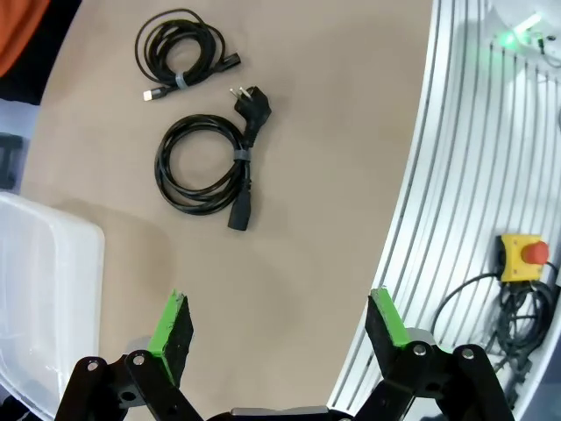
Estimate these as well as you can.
Input: Work out how far the red button at (524, 258) is from the camera's viewpoint. Answer in inches. Reply in plain English.
Output: The camera is separated from the red button at (524, 258) by 16.1 inches.
Input: Work out how far the smaller coil at (180, 51) is from the camera's viewpoint. Answer in inches. Reply in plain English.
Output: The camera is separated from the smaller coil at (180, 51) by 15.3 inches.
Input: Work out how far the spot at pixel (197, 262) is from the camera's viewpoint. Answer in inches. Reply in plain English.
Output: The camera is separated from the spot at pixel (197, 262) by 15.5 inches.
Input: Work out how far the spot at pixel (329, 215) is from the camera's viewpoint. Answer in inches. Reply in plain English.
Output: The camera is separated from the spot at pixel (329, 215) by 14.6 inches.
Input: Work out how far the spot at pixel (11, 203) is from the camera's viewpoint. Answer in inches. Reply in plain English.
Output: The camera is separated from the spot at pixel (11, 203) by 11.9 inches.
Input: Work out how far the spot at pixel (338, 344) is from the camera's viewpoint. Answer in inches. Reply in plain English.
Output: The camera is separated from the spot at pixel (338, 344) by 14.7 inches.
Input: When you look at this photo, can you tell me which of the two, the spot at pixel (73, 261) or the spot at pixel (552, 264), is positioned farther away from the camera that took it? Reply in plain English.
Output: Between the spot at pixel (73, 261) and the spot at pixel (552, 264), the one lying at greater depth is the spot at pixel (552, 264).
Input: Range to the spot at pixel (8, 147) (inches)? Reply in plain English.
Output: The estimated depth of the spot at pixel (8, 147) from the camera is 53.0 inches.
